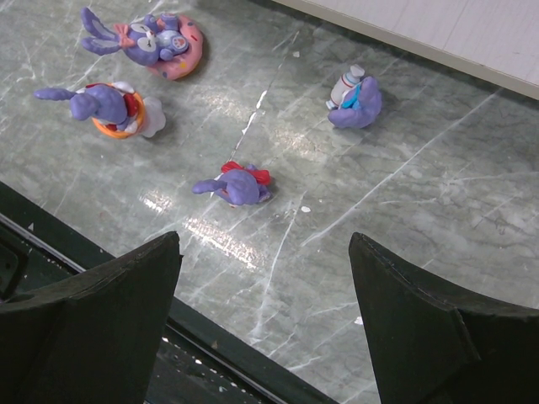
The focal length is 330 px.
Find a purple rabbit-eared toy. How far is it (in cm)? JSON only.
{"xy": [154, 41], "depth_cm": 28.9}
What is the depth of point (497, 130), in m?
0.27
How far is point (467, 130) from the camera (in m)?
0.27
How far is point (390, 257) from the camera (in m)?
0.11
